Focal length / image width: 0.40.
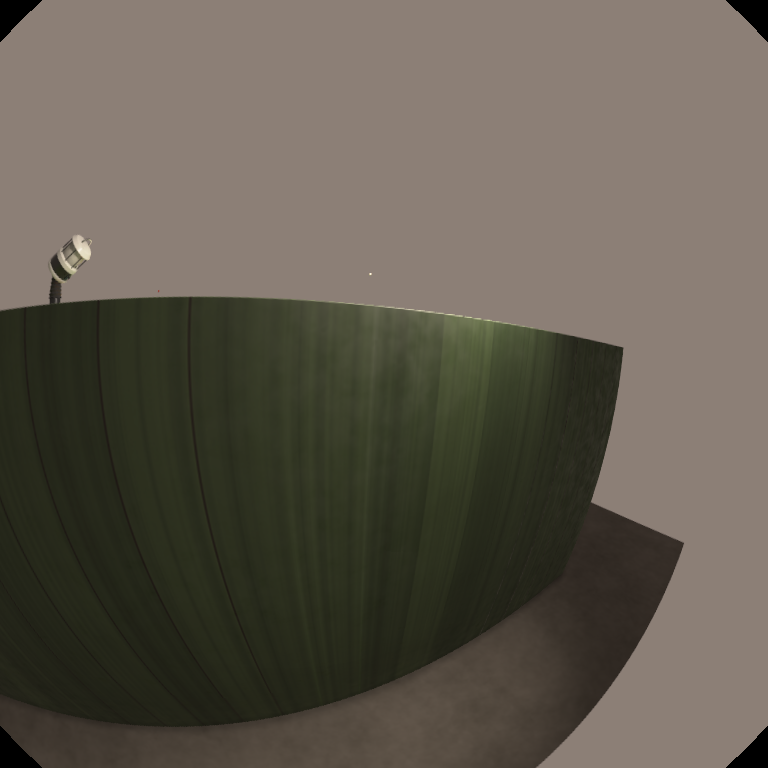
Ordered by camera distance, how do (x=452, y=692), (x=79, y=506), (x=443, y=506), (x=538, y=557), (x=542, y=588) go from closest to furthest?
(x=79, y=506) → (x=443, y=506) → (x=452, y=692) → (x=538, y=557) → (x=542, y=588)

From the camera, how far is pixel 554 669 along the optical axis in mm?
812

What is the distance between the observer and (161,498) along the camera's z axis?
1.349ft

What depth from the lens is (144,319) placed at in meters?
0.362

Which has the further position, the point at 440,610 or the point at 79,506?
the point at 440,610

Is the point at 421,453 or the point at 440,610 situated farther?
the point at 440,610

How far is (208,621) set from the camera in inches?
18.65

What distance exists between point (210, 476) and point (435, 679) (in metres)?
1.267

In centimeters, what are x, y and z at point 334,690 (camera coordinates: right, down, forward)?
(-17.8, 110.5, 71.5)

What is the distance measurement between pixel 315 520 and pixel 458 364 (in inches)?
17.64

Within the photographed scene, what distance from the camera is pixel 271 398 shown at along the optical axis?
48.7 centimetres

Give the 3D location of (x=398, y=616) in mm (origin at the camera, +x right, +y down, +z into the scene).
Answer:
(44, 708, 758)

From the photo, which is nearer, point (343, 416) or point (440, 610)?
point (343, 416)

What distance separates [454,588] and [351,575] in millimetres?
448

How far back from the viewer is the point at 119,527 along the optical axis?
1.216 feet

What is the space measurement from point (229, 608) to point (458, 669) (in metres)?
1.080

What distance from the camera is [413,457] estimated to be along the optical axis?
65.6 cm

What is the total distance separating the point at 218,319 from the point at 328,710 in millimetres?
1371

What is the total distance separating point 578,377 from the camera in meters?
0.986

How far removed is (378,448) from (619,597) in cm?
188.7

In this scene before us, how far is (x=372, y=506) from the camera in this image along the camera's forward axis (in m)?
0.627

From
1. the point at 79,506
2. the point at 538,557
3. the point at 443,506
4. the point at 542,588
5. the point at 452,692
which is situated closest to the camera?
the point at 79,506

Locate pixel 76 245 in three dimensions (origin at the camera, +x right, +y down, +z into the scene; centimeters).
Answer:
(-125.6, -56.6, 72.0)
